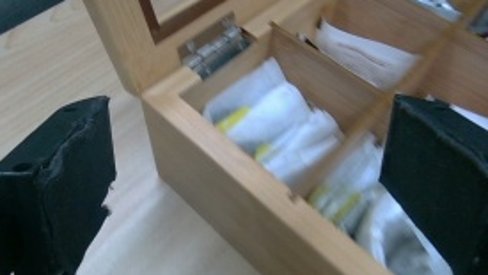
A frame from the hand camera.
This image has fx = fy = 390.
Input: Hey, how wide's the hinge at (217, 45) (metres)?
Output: Probably around 0.018 m.
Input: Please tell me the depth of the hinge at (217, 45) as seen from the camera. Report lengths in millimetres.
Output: I'd say 193 mm.
